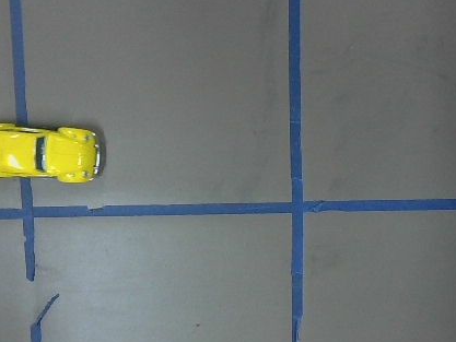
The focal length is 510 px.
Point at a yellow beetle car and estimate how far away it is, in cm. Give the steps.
Position in the image: (4, 150)
Edge pixels: (32, 176), (35, 129)
Size in the image = √((35 − 32)² + (176 − 129)²) = 47 px
Real size ≈ 4.0 cm
Distance from the camera = focal length × real size ÷ size in the image = 510 × 4.0 ÷ 47 = 43.4 cm
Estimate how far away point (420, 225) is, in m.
0.46
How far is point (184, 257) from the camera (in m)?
0.47
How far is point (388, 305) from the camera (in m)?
0.47
